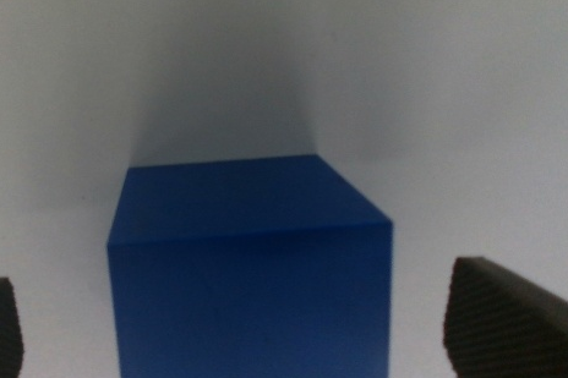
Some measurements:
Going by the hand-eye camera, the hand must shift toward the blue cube up.
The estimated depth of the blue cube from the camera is 11cm.
